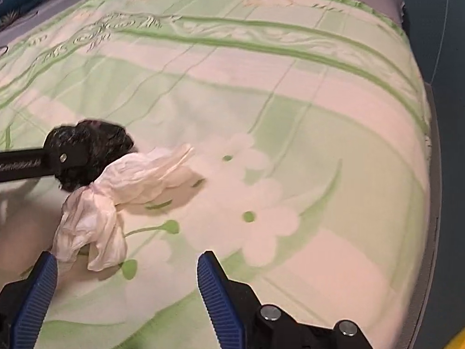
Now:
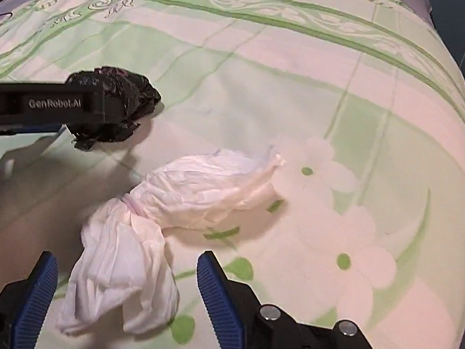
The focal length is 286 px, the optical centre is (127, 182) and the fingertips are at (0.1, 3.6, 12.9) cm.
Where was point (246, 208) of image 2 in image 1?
[174, 185]
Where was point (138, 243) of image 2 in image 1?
[97, 211]
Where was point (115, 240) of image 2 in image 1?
[81, 207]
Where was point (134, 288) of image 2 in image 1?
[90, 233]
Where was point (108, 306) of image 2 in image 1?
[75, 249]
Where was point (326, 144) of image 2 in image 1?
[248, 137]
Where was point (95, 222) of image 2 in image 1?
[70, 201]
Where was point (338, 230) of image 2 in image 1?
[247, 196]
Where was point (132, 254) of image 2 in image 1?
[91, 214]
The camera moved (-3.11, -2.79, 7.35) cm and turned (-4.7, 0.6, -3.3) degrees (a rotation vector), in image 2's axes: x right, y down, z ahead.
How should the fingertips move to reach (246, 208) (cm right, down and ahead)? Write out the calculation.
Match in image 1: (174, 185)
Lens distortion: too large to triangulate
Depth by eye ≈ 14.1 cm
Right of the camera ≈ 6.3 cm
Down from the camera ≈ 1.4 cm
From the fingertips = (right, down, depth) - fingertips = (6.3, 1.4, 14.1) - (0.1, 3.6, 12.9) = (6.2, -2.2, 1.2) cm
Is that point where the fingertips would close? no
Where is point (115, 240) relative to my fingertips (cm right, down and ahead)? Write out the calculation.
Match in image 1: (81, 207)
Lens distortion: small
Corrected for the turn = (81, 207) rotated by (4.7, -0.6, 3.3) degrees = (77, 181)
Parallax in y = 181 - 240 = -59 px
Pixels from centre = 181 - 182 = -1 px
Depth = (focal length · move down - pixels from centre · move ahead) / parallax = (286 · (-2.79) - (-1) · 7.35) / (-59) = (-797.94 - (-7.35)) / (-59) = -790.59 / (-59) = 13.4 cm
Right of the camera = (x - centre x) · depth / focal length = (115 - 127) · 13.4 / 286 = -0.6 cm
Down from the camera = (y - centre y) · depth / focal length = (240 - 182) · 13.4 / 286 = 2.7 cm
From the fingertips = (right, down, depth) - fingertips = (-0.6, 2.7, 13.4) - (0.1, 3.6, 12.9) = (-0.7, -0.9, 0.5) cm
Is that point where the fingertips would close? maybe
